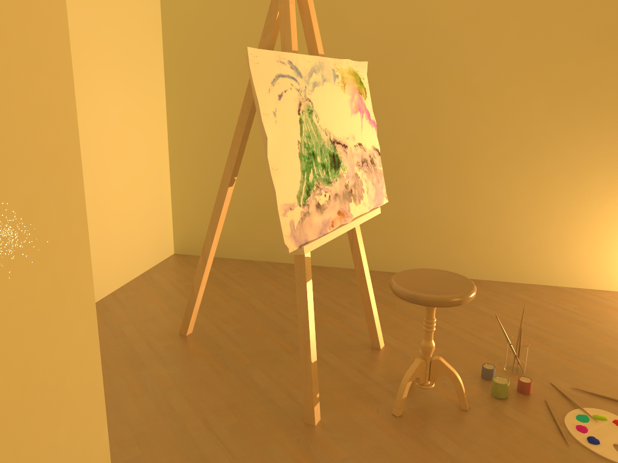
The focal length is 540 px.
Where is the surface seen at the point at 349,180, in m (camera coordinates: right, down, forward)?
(0.18, -0.23, 2.41)

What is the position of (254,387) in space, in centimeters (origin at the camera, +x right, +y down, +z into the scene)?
(-25, 70, 241)

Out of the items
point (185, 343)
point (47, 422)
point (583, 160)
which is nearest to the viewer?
point (47, 422)

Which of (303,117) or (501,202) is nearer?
(303,117)

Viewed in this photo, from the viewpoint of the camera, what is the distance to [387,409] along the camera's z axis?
2259 mm

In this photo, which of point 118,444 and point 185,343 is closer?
point 118,444

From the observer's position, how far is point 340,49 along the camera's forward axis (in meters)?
3.64

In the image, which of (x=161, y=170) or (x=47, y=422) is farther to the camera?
(x=161, y=170)

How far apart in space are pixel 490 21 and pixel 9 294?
11.1 ft

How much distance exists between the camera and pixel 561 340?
2.91 meters

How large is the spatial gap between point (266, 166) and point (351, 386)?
2013mm

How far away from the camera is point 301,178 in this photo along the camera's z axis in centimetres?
204

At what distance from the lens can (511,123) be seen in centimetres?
352

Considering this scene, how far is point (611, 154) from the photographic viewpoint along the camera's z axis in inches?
135

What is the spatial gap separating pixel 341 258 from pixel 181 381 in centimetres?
184

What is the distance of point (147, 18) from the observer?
12.1 feet

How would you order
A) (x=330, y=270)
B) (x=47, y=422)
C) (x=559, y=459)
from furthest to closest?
(x=330, y=270) → (x=559, y=459) → (x=47, y=422)

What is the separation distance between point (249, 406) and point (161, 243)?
7.02ft

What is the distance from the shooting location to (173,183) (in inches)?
164

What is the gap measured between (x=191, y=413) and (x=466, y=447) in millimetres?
1104

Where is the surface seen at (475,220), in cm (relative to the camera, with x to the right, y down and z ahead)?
(116, -7, 373)

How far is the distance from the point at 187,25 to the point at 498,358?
3022mm

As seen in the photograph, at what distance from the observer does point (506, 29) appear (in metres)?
3.39
